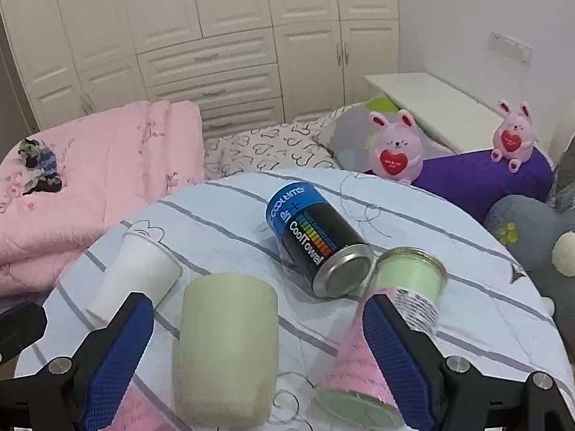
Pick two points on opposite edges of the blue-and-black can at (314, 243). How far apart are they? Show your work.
Actual span ~ 6.2 cm
Edge pixels: (292, 262), (344, 219)
Apparent span = sqrt((344 - 292)**2 + (262 - 219)**2) = 67 px
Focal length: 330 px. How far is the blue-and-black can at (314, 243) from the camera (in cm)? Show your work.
Depth = focal length * actual span / apparent span = 330 * 6.2 / 67 = 30.5 cm
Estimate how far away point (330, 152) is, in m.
1.310
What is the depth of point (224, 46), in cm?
169.8
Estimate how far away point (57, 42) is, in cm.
150.8
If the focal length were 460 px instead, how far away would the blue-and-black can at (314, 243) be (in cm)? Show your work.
Depth = focal length * actual span / apparent span = 460 * 6.2 / 67 = 42.6 cm
